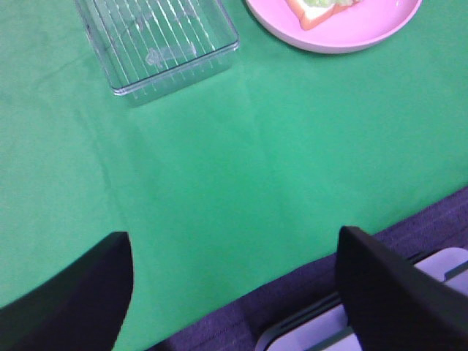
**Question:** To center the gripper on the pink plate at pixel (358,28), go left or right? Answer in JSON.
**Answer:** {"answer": "right"}

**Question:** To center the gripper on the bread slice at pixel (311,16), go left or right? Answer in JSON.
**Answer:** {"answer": "right"}

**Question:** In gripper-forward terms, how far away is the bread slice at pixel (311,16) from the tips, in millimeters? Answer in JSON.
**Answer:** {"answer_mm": 320}

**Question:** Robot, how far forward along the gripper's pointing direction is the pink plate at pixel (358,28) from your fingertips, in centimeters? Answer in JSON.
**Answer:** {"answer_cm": 33.4}

